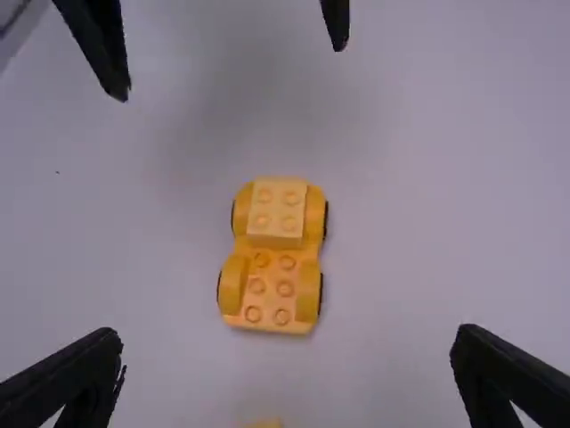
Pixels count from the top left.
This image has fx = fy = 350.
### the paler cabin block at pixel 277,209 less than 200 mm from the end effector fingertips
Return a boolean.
True

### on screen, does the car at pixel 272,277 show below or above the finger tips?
Above

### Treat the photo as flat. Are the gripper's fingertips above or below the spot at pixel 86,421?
Above

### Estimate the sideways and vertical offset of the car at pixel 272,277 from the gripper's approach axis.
Left by 9 mm and down by 45 mm

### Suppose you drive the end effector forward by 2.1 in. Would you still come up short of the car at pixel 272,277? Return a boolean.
True

